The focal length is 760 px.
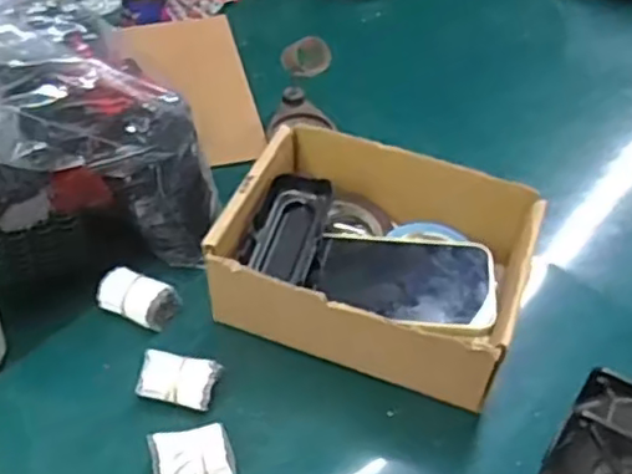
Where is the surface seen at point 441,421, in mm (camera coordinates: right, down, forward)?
(90, 133, 547)

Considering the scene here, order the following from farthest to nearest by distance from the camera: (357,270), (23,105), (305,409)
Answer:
(357,270) → (305,409) → (23,105)

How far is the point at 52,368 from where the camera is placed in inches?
21.89

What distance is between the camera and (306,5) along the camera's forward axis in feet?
3.224

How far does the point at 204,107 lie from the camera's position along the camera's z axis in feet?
2.628

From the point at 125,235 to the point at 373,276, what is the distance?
0.676ft

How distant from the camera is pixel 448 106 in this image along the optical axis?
0.842 m

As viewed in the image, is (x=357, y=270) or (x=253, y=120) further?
(x=253, y=120)

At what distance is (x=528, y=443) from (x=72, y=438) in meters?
0.320

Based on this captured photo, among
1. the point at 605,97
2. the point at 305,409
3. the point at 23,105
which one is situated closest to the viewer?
the point at 23,105

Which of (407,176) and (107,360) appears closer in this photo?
(107,360)

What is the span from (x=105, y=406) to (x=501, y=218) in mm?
340

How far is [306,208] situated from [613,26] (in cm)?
68.1

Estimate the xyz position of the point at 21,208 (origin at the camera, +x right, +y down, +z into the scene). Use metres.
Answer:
(-0.213, -0.021, 0.548)

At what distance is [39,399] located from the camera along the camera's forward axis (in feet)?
1.764

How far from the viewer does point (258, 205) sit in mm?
587

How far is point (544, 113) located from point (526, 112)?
2.5cm

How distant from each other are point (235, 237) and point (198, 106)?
0.289 metres

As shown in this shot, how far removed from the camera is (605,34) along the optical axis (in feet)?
3.452

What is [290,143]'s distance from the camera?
64.5cm

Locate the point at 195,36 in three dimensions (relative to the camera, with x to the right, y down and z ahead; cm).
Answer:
(-13.7, -22.9, 86.9)

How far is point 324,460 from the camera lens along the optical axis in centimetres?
51.1

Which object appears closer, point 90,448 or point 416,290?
point 90,448
